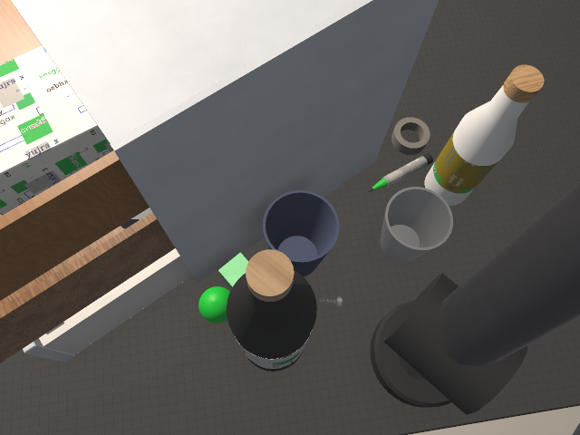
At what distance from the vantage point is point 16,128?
355mm

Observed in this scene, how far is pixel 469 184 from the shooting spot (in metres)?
0.59

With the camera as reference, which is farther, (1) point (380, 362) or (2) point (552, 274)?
(1) point (380, 362)

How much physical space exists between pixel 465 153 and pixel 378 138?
10.7cm

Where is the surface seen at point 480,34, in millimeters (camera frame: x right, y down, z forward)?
(294, -281, 762)

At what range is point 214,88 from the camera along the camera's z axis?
316 mm

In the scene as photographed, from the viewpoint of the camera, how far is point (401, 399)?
21.53 inches

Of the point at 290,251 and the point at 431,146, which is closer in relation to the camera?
the point at 290,251

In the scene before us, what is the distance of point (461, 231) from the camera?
2.110 feet

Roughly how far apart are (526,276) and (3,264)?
354 mm

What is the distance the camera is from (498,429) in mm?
1175

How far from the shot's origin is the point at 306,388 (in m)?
0.57

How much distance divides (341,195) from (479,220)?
18.4 centimetres

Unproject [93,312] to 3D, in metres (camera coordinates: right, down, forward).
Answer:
(-0.201, 0.097, 0.507)

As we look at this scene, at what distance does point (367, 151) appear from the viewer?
619mm

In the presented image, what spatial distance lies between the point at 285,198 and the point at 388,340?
0.600 ft

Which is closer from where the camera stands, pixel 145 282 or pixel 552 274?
pixel 552 274
